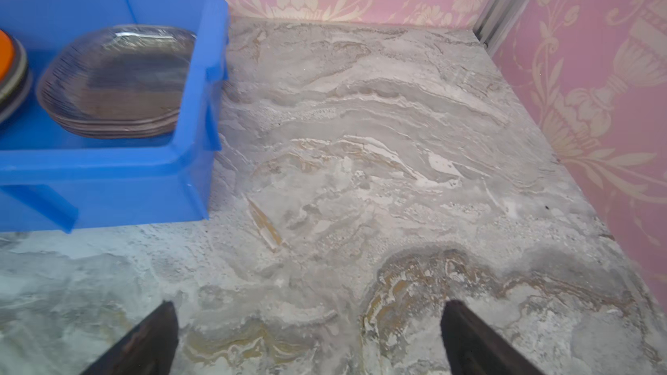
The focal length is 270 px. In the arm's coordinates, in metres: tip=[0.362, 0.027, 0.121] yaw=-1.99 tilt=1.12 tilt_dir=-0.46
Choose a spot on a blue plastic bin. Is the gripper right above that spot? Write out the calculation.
Blue plastic bin: at (34, 176)
Where the gripper would land: (294, 349)
Offset right in the image ~ -0.137 m
Offset up in the image ~ 0.063 m
Image right, in the arm's axes = (cos(yaw), sin(yaw)) = (cos(-1.99), sin(-1.99)) = (-0.407, -0.913)
Image up, in the arm's axes = (-sin(yaw), cos(yaw)) = (0.913, -0.407)
Move = offset right * image right + offset up * image up = -0.137 * (-0.407, -0.913) + 0.063 * (0.913, -0.407) = (0.113, 0.099) m
Goal = tip + move = (0.362, 0.027) + (0.113, 0.099) = (0.475, 0.126) m
Distance to move = sqrt(0.113**2 + 0.099**2) = 0.150 m
Lined up (within 0.02 m)? 0.150 >= 0.02, so no
